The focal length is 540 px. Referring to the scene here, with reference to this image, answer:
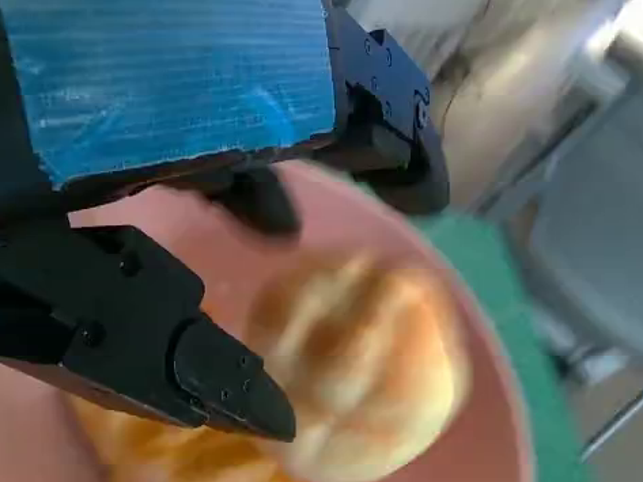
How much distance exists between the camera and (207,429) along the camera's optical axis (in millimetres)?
197

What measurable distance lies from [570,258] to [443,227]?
0.682 metres

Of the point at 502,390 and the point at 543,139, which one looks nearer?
the point at 502,390

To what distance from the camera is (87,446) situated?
0.190m

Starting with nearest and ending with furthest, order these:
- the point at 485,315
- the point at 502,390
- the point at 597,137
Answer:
the point at 502,390, the point at 485,315, the point at 597,137

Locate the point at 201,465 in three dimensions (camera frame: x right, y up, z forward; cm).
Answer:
(-4.2, -7.9, 19.1)

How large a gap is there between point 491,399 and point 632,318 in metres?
0.981

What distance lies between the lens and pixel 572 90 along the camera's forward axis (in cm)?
98.8

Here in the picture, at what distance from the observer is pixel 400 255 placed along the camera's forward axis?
262 millimetres

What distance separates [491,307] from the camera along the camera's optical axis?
0.412 m

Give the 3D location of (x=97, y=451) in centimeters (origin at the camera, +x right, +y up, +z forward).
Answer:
(-7.9, -7.5, 19.2)

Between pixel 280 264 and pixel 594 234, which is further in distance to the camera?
pixel 594 234

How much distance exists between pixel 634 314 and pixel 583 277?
121 mm

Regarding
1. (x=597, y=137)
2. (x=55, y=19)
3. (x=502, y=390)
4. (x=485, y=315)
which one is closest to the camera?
(x=55, y=19)

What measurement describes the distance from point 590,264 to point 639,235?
0.106 m

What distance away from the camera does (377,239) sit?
26.3 centimetres

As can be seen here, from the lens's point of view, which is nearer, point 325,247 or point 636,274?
point 325,247

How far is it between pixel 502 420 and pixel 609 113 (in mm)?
806

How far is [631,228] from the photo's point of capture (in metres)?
0.934

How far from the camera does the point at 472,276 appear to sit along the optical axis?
0.429 m

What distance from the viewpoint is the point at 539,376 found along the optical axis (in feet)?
1.255

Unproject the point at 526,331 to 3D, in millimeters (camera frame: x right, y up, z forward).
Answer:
(161, -71, 413)

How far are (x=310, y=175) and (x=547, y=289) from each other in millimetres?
965
